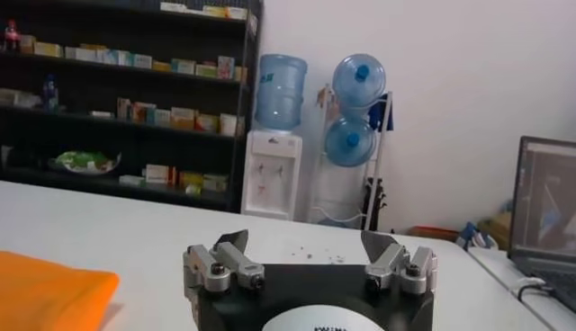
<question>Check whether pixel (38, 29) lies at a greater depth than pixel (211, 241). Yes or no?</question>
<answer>yes</answer>
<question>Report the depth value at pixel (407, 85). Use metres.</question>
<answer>1.85</answer>
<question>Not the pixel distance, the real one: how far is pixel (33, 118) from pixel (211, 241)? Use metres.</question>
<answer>2.15</answer>
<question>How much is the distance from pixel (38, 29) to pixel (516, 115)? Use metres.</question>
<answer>3.03</answer>
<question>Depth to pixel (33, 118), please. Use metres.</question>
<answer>1.95</answer>
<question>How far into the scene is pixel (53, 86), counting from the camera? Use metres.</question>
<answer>1.75</answer>
